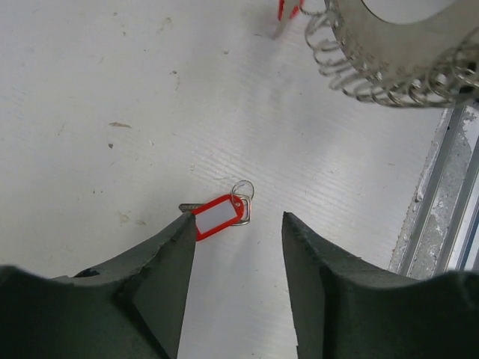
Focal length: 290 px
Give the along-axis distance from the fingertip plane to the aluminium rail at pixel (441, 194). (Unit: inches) 3 in
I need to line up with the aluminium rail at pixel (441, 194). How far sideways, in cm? 17 cm to the right
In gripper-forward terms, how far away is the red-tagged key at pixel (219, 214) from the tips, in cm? 4 cm
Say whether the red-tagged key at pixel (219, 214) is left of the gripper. yes
